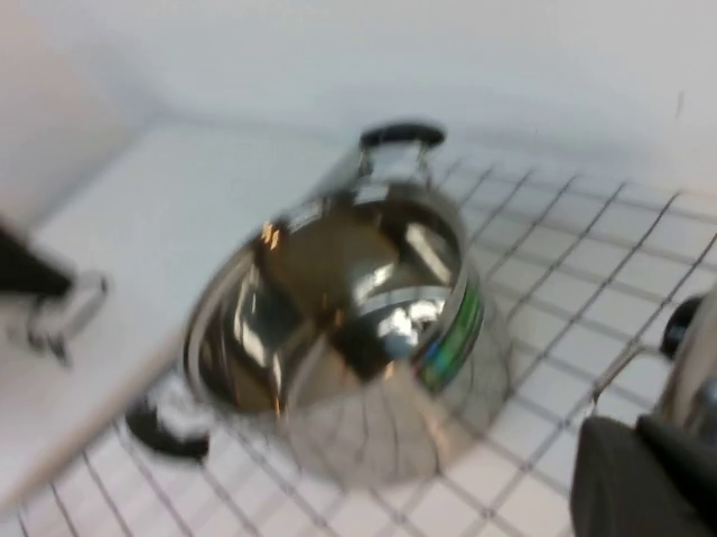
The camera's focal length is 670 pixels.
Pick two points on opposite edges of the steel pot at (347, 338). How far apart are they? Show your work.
Real span ≈ 24.2 cm
Edge pixels: (274, 219), (474, 438)
Apparent span = √((474 − 274)² + (438 − 219)²) = 297 px
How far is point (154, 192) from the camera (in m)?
1.14
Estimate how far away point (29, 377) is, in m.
0.89
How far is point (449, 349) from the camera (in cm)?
41.7
